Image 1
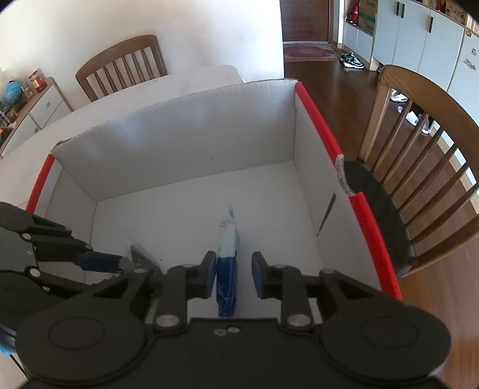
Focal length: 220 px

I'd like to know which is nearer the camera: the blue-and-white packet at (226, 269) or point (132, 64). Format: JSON {"estimate": "blue-and-white packet at (226, 269)"}
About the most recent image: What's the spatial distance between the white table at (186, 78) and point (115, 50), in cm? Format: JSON {"estimate_cm": 74.5}
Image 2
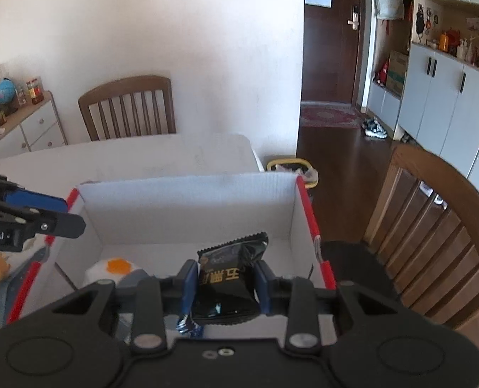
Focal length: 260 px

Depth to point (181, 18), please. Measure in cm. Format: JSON {"estimate_cm": 95.2}
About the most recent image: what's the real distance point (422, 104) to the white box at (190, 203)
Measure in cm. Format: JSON {"estimate_cm": 218.8}
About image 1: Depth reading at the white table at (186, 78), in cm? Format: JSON {"estimate_cm": 42.2}
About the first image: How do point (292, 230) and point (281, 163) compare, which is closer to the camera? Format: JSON {"estimate": "point (292, 230)"}
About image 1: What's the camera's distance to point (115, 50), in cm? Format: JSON {"estimate_cm": 76.8}
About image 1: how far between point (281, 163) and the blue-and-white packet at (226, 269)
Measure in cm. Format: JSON {"estimate_cm": 16.0}
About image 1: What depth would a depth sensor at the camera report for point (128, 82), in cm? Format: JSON {"estimate_cm": 95.5}
